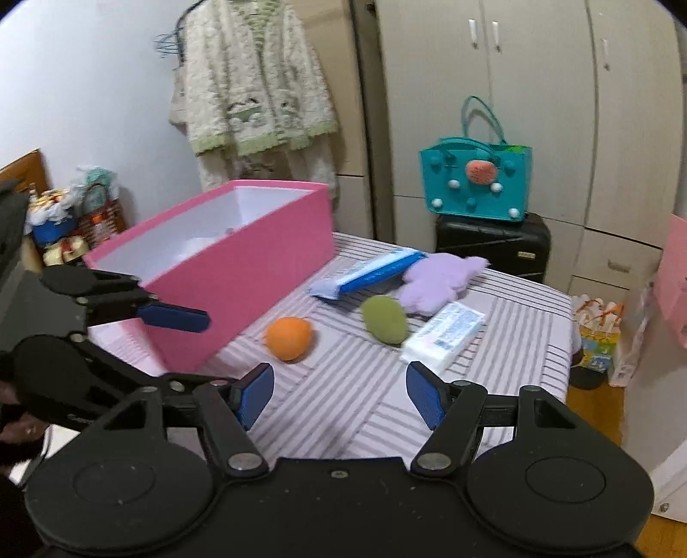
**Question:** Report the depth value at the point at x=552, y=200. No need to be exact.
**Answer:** Relative to the camera, the point at x=552, y=200 sits at a depth of 808 millimetres.

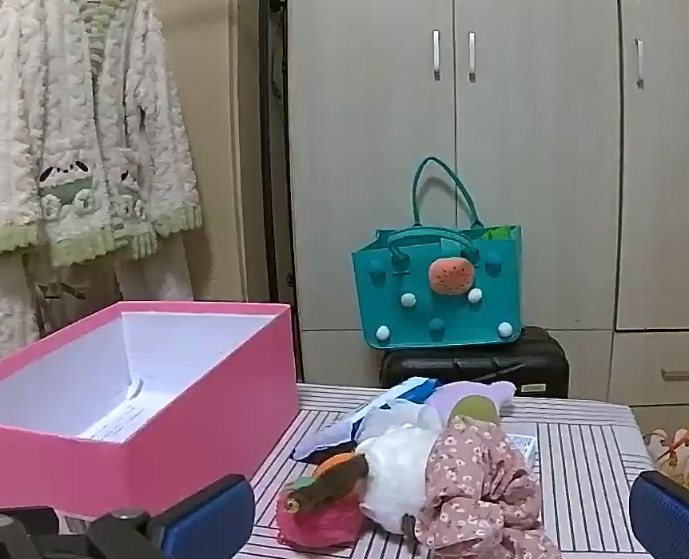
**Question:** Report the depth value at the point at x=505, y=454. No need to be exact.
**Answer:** Relative to the camera, the point at x=505, y=454 sits at a depth of 326 millimetres.

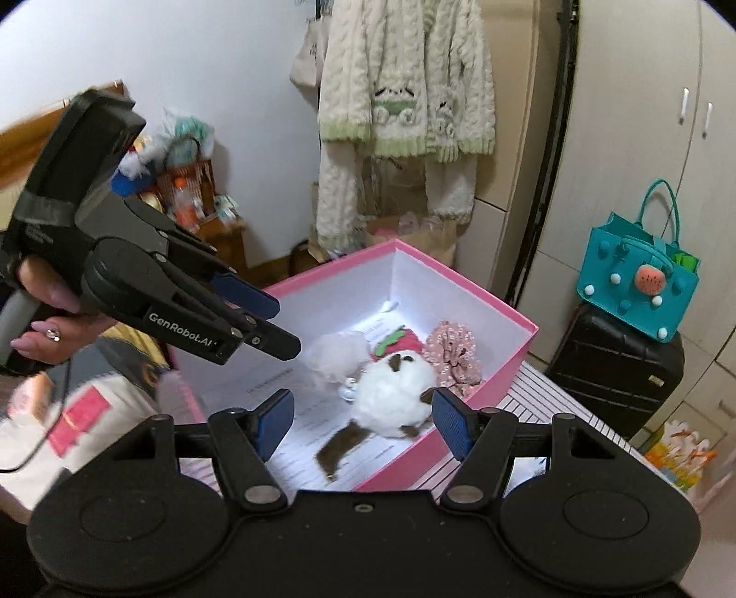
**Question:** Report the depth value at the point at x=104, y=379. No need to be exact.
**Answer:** Relative to the camera, the point at x=104, y=379 sits at a depth of 592 millimetres.

